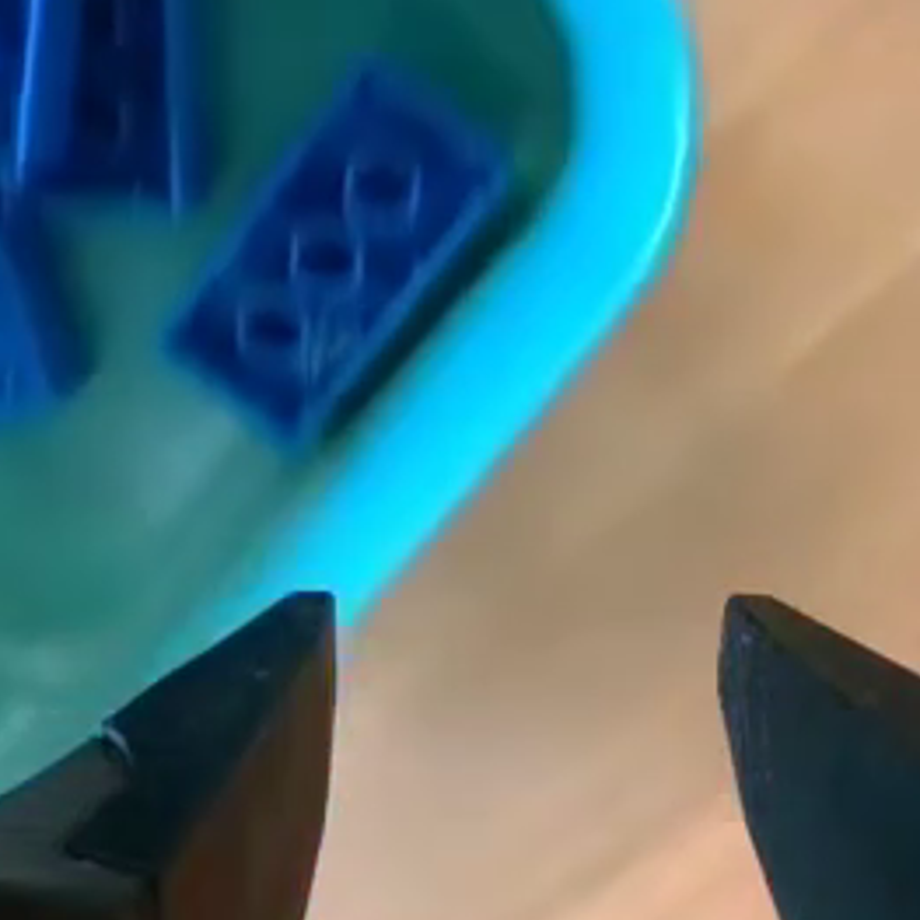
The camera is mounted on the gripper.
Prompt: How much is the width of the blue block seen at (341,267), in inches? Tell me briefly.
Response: Something like 1.4 in.

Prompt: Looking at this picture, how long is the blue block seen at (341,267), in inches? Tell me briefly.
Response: 2.5 in.

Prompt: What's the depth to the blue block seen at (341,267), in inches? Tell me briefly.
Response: I'd say 8.0 in.

